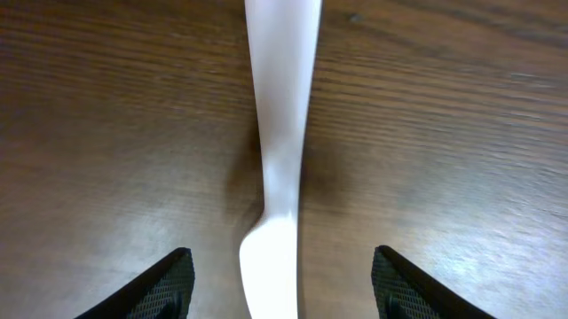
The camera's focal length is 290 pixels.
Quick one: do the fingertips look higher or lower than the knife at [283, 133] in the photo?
Lower
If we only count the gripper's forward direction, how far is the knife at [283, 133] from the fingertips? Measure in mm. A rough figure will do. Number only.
18
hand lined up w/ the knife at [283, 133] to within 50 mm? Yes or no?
Yes
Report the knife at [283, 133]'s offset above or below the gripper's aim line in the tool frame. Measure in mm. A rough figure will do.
up: 38
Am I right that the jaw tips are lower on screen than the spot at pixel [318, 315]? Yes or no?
No
